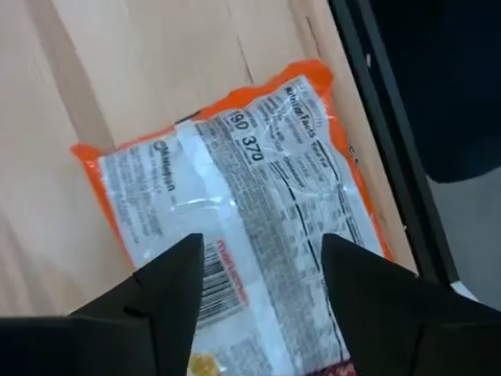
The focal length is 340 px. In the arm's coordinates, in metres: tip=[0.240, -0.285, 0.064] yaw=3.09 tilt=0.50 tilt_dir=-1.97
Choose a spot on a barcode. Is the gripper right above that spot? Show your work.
Barcode: pixel (220, 301)
Spot straight below the gripper: (242, 245)
Gap right in the picture ≈ -0.009 m
Gap up in the picture ≈ -0.022 m
Picture right, in the arm's axes = (cos(yaw), sin(yaw)) = (cos(3.09), sin(3.09)) = (-0.999, 0.052)
Picture up, in the arm's axes = (-sin(yaw), cos(yaw)) = (-0.052, -0.999)
Move = gap right × picture right + gap up × picture up = -0.009 × (-0.999, 0.052) + (-0.022) × (-0.052, -0.999) = (0.010, 0.022) m
Goal = tip + move = (0.240, -0.285) + (0.010, 0.022) = (0.250, -0.263) m
Length of the move = √(0.010² + 0.022²) = 0.024 m
Lined up (within 0.02 m)? 0.024 ≥ 0.02, so no
